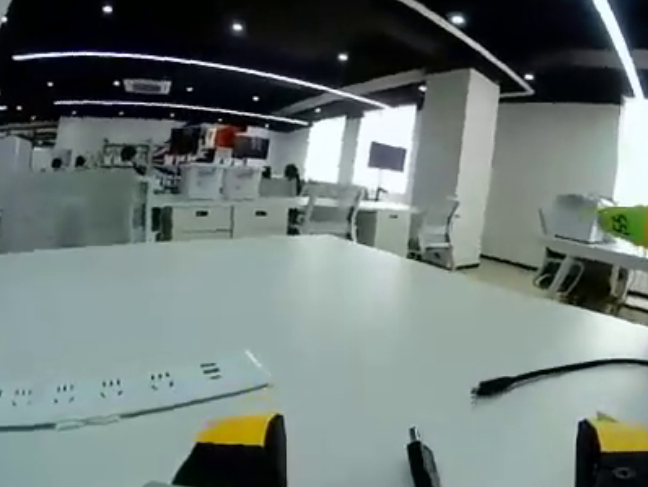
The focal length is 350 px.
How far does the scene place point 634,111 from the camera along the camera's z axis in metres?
2.762

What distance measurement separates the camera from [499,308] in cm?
54.3

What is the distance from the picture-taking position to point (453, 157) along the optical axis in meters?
3.670

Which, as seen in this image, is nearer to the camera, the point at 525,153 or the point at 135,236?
the point at 135,236

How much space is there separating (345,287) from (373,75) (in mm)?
4726

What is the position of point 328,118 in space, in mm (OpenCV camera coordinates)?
(-18, -2279, 6062)

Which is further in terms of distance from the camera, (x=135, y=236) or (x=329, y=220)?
(x=329, y=220)

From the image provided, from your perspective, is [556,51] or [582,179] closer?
[556,51]

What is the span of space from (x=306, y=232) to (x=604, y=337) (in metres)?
2.229

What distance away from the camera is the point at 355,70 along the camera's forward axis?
450.7 cm

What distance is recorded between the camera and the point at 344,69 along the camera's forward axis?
4527mm

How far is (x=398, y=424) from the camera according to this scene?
0.227 meters

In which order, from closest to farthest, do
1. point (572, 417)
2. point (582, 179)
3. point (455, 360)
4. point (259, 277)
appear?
point (572, 417) → point (455, 360) → point (259, 277) → point (582, 179)

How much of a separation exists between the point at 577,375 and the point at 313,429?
29.9 centimetres

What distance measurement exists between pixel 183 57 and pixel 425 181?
162.27 inches

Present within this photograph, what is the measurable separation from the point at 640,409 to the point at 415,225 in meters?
3.039

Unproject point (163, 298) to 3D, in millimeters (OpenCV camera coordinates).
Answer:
(-223, 69, 428)

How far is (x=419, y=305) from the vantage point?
1.746 ft

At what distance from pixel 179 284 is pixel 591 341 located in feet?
2.095

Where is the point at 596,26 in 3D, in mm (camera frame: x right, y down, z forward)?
(2231, -2058, 1899)

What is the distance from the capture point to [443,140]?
3784mm

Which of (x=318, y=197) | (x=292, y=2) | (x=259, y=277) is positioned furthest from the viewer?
(x=292, y=2)

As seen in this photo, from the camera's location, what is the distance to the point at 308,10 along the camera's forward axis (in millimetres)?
3133
